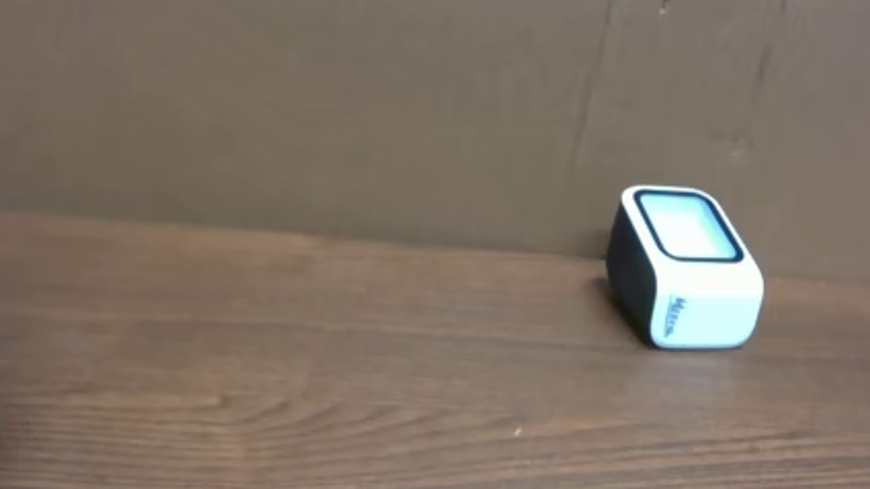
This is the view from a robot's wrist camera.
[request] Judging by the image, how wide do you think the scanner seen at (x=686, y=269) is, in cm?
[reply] approximately 11.6 cm
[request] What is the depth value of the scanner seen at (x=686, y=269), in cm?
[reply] approximately 48.2 cm
